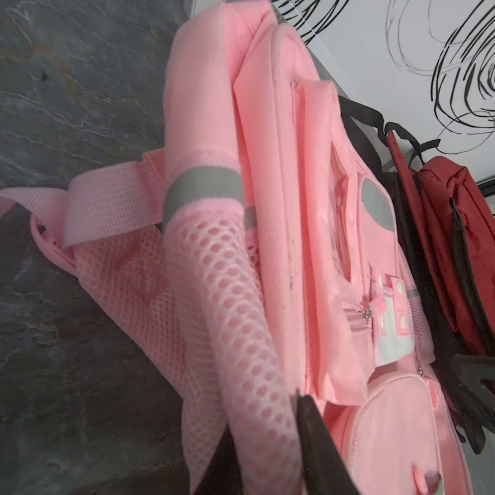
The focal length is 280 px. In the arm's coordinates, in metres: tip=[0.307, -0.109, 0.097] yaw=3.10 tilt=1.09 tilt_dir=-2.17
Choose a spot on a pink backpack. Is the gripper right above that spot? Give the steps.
Pink backpack: at (255, 153)
Going straight down, the gripper lands at: (159, 394)
Offset right in the picture ≈ -0.020 m, ignoring height (the point only appears right of the landing spot because of the viewpoint)
Offset up in the picture ≈ 0.084 m
Picture right, in the arm's axes = (cos(yaw), sin(yaw)) = (cos(3.10), sin(3.10)) = (-0.999, 0.042)
Picture up, in the arm's axes = (-sin(yaw), cos(yaw)) = (-0.042, -0.999)
Move = offset right × picture right + offset up × picture up = -0.020 × (-0.999, 0.042) + 0.084 × (-0.042, -0.999) = (0.016, -0.085) m
Target = tip + move = (0.307, -0.109) + (0.016, -0.085) = (0.323, -0.194) m
Distance to move = √(0.016² + (-0.085)²) = 0.086 m
Lined up (within 0.02 m)? 0.086 ≥ 0.02, so no
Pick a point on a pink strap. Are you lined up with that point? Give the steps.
Pink strap: at (109, 205)
Going straight down, the gripper lands at: (159, 394)
Offset right in the picture ≈ -0.053 m
Offset up in the picture ≈ 0.072 m
Picture right, in the arm's axes = (cos(yaw), sin(yaw)) = (cos(3.10), sin(3.10)) = (-0.999, 0.042)
Picture up, in the arm's axes = (-sin(yaw), cos(yaw)) = (-0.042, -0.999)
Move = offset right × picture right + offset up × picture up = -0.053 × (-0.999, 0.042) + 0.072 × (-0.042, -0.999) = (0.050, -0.074) m
Target = tip + move = (0.307, -0.109) + (0.050, -0.074) = (0.357, -0.183) m
Distance to move = √(0.050² + (-0.074)²) = 0.089 m
Lined up (within 0.02 m)? 0.089 ≥ 0.02, so no
